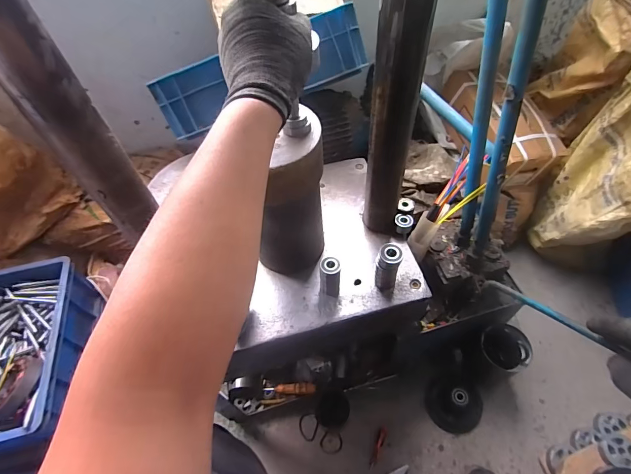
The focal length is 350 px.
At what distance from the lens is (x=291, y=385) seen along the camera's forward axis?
912 millimetres

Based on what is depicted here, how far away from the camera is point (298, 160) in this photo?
1.495 feet

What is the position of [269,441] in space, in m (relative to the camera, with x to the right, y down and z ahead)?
(-0.115, 0.520, 0.872)

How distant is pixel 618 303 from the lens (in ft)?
3.26

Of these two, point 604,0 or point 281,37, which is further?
point 604,0

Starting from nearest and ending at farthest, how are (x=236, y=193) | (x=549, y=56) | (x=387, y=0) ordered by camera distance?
(x=236, y=193) < (x=387, y=0) < (x=549, y=56)

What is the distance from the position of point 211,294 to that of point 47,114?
0.30m

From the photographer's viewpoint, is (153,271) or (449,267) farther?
(449,267)

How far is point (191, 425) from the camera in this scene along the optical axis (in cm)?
22.6

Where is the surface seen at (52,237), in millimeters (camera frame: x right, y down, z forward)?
(-733, 6, 1044)

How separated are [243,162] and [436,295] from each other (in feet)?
1.98

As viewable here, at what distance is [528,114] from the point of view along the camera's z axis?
3.225ft

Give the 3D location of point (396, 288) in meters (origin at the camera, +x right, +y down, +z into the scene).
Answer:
(0.146, 0.093, 0.614)

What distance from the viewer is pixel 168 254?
0.24 metres

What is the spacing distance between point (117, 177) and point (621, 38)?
108.4 centimetres

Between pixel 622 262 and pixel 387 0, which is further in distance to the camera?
pixel 622 262

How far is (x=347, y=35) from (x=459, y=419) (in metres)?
0.93

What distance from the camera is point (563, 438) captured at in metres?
0.84

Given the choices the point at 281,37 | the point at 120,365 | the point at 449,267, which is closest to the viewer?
the point at 120,365

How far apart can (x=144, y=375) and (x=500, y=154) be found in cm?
55.8

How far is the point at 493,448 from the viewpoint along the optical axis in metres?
0.82

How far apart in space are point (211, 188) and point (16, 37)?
0.24 metres

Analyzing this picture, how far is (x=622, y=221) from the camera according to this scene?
0.77m
